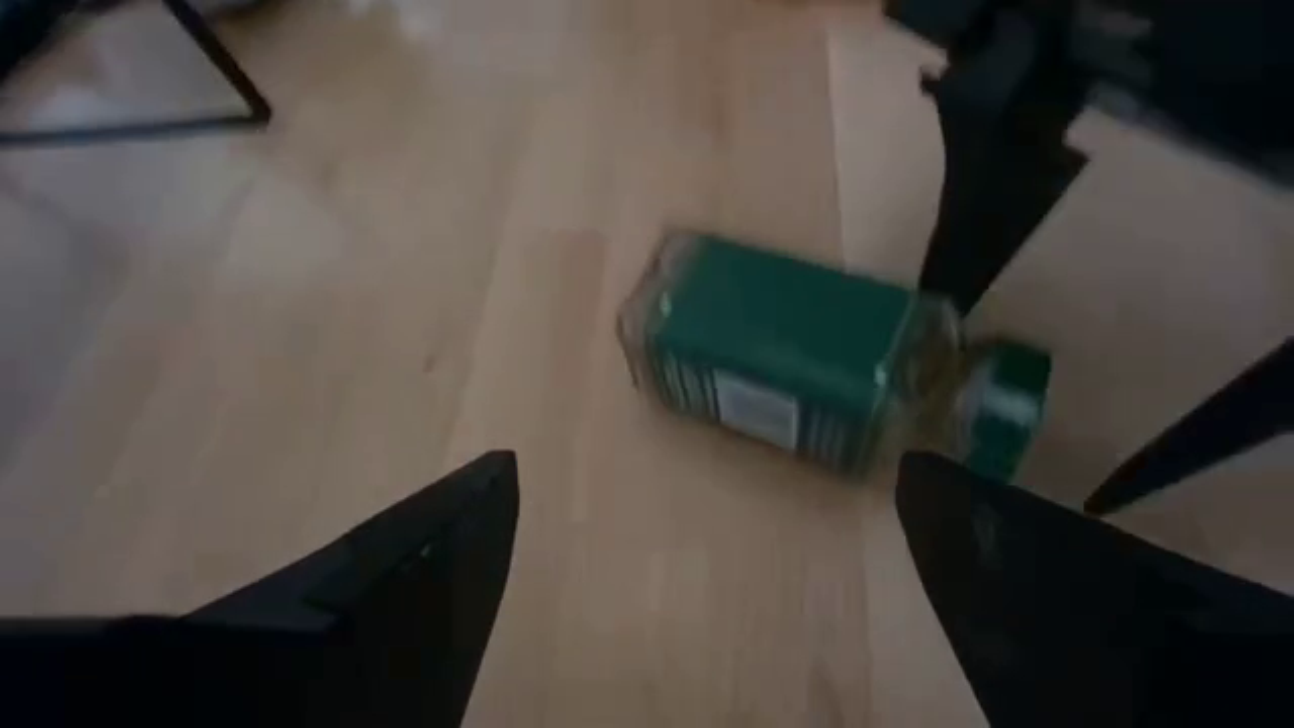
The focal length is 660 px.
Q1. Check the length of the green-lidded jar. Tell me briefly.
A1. Somewhere around 11 cm.

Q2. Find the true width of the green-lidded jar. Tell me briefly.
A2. 5 cm

